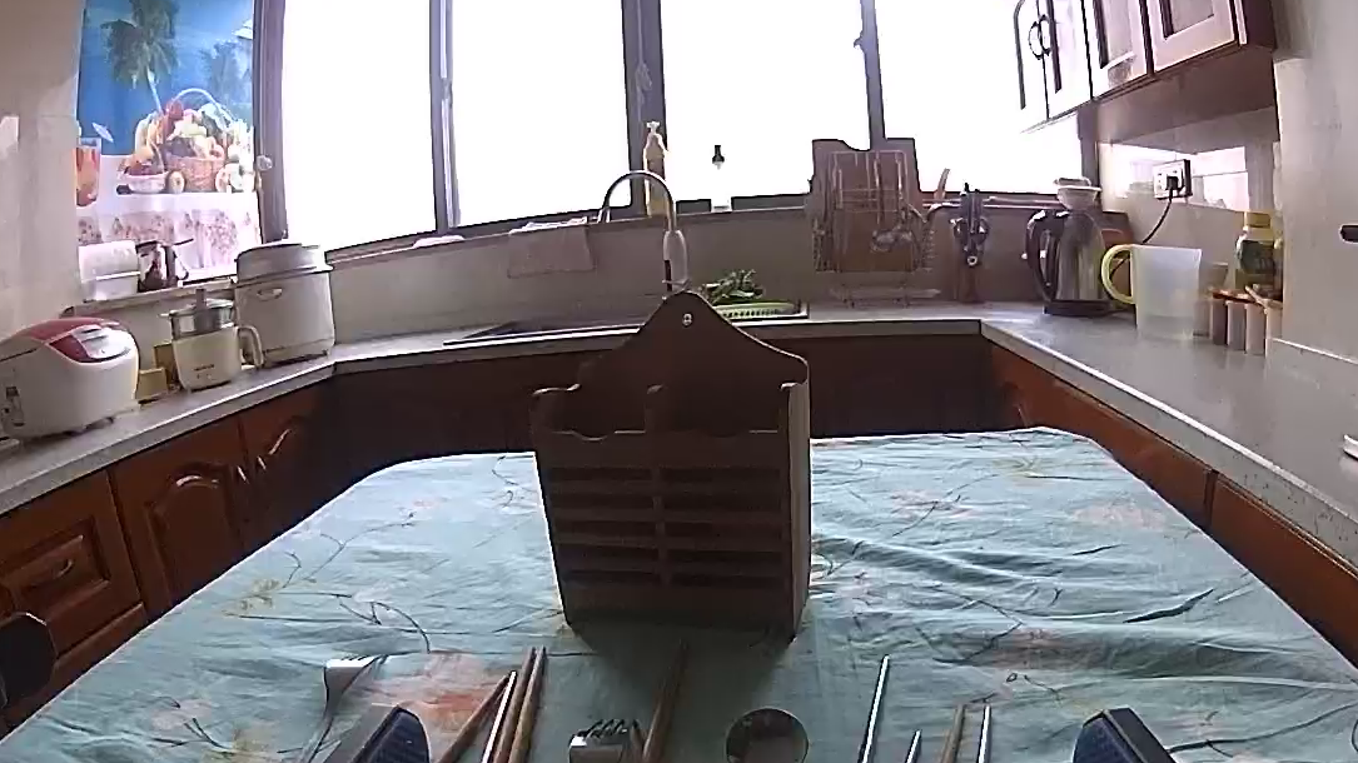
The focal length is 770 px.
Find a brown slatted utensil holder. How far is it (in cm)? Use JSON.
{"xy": [672, 460], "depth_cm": 40.3}
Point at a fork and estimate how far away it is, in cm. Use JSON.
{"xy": [596, 749], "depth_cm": 30.4}
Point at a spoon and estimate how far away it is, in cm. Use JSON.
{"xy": [770, 743], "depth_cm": 31.1}
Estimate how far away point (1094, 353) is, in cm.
99.5
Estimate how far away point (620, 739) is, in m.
0.33
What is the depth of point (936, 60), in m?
1.93
